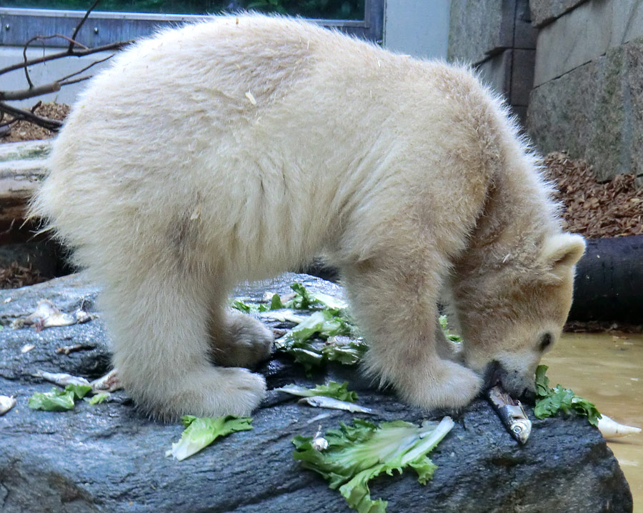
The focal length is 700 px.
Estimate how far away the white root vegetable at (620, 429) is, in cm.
402.7
